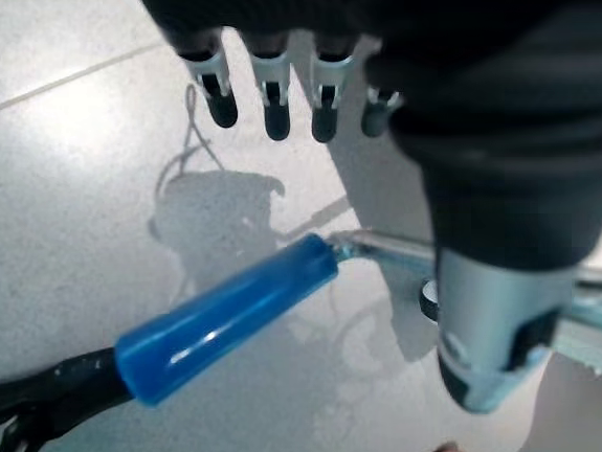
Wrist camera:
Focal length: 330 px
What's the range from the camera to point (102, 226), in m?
Point (102, 226) sits about 0.412 m away.
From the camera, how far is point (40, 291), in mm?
Looks like 388 mm.
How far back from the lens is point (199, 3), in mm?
Somewhere near 74 mm.
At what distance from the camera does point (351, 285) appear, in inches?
Point (351, 285) sits about 21.9 in away.
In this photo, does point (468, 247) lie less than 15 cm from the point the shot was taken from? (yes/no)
Yes
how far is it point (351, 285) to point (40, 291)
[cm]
They're about 43.0 cm apart.
